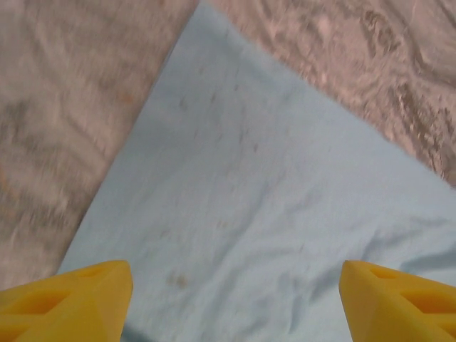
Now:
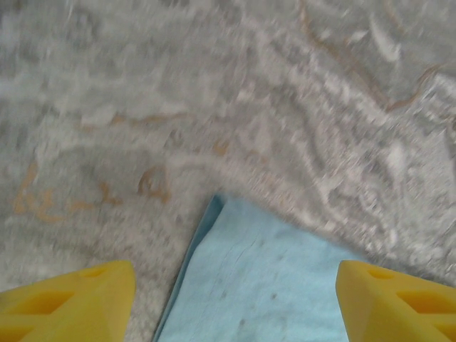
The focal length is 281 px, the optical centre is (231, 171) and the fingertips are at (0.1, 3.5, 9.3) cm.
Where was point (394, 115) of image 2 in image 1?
out of view
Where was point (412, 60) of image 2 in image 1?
out of view
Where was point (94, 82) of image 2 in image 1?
out of view
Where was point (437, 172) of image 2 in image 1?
[355, 45]
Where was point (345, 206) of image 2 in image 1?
[287, 46]
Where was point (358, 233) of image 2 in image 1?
[297, 67]
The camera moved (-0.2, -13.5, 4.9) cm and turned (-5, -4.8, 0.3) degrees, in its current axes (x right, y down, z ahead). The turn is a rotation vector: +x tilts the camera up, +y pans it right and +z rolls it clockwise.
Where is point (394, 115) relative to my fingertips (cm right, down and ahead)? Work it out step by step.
Same point in image 1: out of view, so can't triangulate
Depth by eye ≈ 16.7 cm
Right of the camera = (x − centre x) × depth / focal length = (394 − 231) × 16.7 / 281 = 9.7 cm
Down from the camera = (y − centre y) × depth / focal length = (115 − 171) × 16.7 / 281 = -3.3 cm
From the fingertips = (right, down, depth) − fingertips = (9.7, -3.3, 16.7) − (0.1, 3.5, 9.3) = (9.6, -6.8, 7.4) cm
If I closed now, would that point be between the fingertips? no
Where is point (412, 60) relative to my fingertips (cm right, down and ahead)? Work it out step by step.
Same point in image 1: out of view, so can't triangulate
Depth by eye ≈ 17.2 cm
Right of the camera ≈ 11.2 cm
Down from the camera ≈ -6.9 cm
From the fingertips = (right, down, depth) − fingertips = (11.2, -6.9, 17.2) − (0.1, 3.5, 9.3) = (11.1, -10.4, 7.9) cm
If I closed now, would that point be between the fingertips? no
